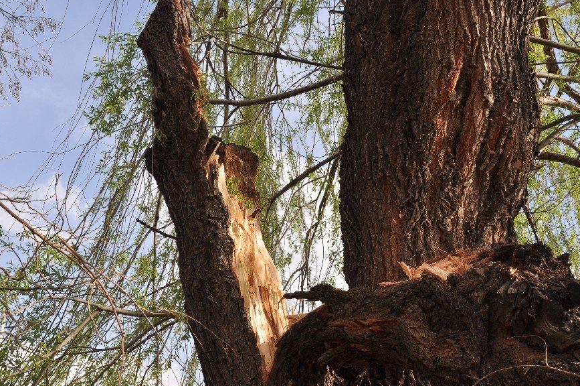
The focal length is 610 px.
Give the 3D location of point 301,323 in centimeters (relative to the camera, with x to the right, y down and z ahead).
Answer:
(4, 46, 217)

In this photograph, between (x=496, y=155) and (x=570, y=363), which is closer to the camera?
(x=570, y=363)

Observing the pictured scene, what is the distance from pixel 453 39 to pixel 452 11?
4.8 inches

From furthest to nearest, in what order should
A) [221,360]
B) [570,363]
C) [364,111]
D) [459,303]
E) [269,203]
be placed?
1. [269,203]
2. [364,111]
3. [221,360]
4. [459,303]
5. [570,363]

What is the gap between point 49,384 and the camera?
2.43 m

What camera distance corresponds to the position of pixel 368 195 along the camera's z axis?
8.40 feet

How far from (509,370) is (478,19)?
1.43 m

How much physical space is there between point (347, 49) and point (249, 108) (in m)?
0.83

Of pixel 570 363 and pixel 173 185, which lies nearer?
pixel 570 363

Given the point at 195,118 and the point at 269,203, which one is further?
the point at 269,203

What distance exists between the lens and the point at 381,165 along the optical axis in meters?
2.54

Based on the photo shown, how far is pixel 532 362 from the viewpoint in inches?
61.9

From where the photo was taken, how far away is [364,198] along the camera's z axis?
2577 millimetres

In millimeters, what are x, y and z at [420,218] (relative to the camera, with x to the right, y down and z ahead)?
(511, 101, 2393)

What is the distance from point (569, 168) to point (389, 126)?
1.74 meters

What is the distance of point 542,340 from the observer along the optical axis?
1.58m

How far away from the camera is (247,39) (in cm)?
351

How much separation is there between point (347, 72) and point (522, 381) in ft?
5.27

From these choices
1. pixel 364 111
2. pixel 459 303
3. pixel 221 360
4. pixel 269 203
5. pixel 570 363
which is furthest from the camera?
pixel 269 203

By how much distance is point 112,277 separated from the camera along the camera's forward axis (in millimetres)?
2276

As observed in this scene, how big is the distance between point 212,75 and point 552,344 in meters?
2.25

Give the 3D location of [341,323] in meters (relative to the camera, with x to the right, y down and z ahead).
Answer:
(0.18, 0.45, 2.11)

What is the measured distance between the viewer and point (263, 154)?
337 centimetres
